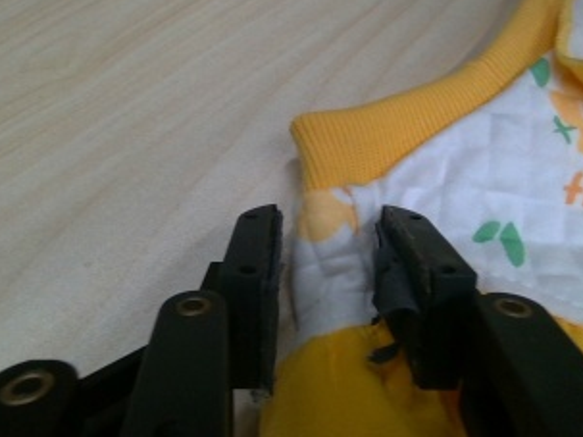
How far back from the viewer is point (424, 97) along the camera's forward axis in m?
0.10

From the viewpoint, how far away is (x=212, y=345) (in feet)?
0.20

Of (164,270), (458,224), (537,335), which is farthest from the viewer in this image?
(164,270)

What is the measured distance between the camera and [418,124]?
0.10 meters

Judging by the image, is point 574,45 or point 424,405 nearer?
point 424,405

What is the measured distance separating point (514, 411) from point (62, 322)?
0.10 metres

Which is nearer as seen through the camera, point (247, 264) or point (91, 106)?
point (247, 264)

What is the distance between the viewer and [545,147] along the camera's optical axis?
97mm

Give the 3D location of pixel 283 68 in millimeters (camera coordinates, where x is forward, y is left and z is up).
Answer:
(141, 3, 50)

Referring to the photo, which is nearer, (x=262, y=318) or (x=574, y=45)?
(x=262, y=318)

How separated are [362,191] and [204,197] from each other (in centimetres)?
4.8

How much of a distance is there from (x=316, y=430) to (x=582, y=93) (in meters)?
0.12

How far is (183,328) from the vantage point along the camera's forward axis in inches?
2.52

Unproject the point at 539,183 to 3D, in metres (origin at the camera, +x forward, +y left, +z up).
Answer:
(0.094, -0.057, 0.008)

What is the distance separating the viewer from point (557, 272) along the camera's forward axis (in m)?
0.10

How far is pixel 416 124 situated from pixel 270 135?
1.87 inches

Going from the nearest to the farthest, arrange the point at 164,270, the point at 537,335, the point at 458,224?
the point at 537,335 → the point at 458,224 → the point at 164,270

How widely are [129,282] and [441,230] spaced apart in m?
0.08

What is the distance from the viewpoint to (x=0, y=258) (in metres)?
0.11

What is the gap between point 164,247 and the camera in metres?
0.12

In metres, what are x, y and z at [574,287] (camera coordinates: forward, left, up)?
(0.094, -0.065, -0.016)

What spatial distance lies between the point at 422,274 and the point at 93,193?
0.09 m

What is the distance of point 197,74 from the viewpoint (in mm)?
138
